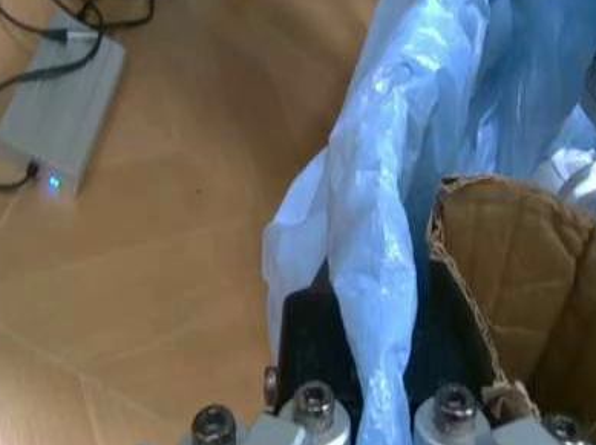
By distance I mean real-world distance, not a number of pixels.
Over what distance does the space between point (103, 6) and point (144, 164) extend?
0.294 m

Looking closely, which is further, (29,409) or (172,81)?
(172,81)

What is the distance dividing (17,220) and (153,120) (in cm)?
30.3

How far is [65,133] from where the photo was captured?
903 mm

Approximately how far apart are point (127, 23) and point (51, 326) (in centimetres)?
53.5

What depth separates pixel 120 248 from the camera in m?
0.911

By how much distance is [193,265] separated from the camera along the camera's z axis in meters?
0.960

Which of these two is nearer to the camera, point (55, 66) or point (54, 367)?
point (54, 367)

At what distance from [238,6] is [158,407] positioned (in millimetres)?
776

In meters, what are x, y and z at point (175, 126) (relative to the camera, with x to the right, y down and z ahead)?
(-0.253, -0.148, 1.062)

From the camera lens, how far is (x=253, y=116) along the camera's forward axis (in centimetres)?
116.5

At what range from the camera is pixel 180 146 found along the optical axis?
1047 mm

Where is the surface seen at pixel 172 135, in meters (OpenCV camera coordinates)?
(-0.256, -0.132, 1.050)

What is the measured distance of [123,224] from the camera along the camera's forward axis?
0.930 metres

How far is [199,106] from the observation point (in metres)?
1.109

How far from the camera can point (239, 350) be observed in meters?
0.935

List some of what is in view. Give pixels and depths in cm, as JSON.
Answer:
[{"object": "grey power box", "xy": [62, 115], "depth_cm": 91.3}]

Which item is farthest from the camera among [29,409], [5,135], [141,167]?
[141,167]
